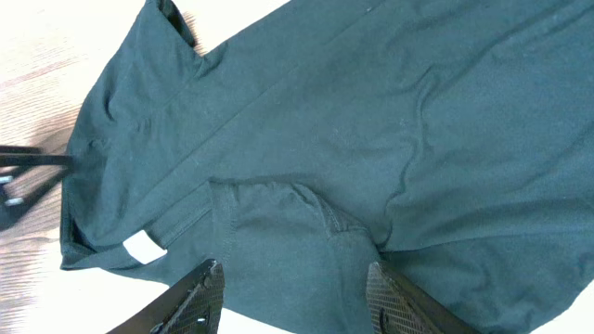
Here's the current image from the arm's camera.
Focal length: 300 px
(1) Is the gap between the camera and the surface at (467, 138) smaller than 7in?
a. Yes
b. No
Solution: b
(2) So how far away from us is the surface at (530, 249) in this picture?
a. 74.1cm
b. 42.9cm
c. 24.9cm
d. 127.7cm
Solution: c
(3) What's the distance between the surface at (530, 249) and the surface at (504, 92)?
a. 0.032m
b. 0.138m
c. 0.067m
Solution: b
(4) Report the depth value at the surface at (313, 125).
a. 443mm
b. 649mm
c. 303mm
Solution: c
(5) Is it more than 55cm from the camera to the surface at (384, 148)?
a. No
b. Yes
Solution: a
